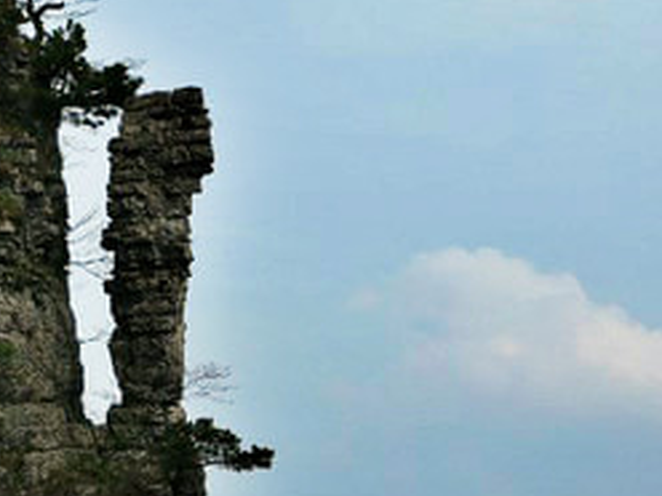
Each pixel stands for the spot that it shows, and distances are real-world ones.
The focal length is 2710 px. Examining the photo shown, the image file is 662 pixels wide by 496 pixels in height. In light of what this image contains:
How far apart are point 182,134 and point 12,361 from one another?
15.2 ft

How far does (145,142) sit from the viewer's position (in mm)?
39726

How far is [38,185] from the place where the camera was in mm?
38308

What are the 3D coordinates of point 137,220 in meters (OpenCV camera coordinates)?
(-2.83, -0.41, 39.60)

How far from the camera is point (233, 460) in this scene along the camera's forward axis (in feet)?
128

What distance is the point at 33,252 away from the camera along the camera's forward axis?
38.3 m

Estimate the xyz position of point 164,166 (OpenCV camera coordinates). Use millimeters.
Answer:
(-2452, -1199, 39799)

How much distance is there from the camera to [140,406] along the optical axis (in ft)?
128

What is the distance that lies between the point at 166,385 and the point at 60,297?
6.71ft

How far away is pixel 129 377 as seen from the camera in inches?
1546

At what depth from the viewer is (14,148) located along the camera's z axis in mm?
38234

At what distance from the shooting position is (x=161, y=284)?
39576mm

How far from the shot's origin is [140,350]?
129 ft

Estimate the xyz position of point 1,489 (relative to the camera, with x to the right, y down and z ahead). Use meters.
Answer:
(-4.50, 3.30, 36.80)

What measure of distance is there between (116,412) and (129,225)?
9.09 ft
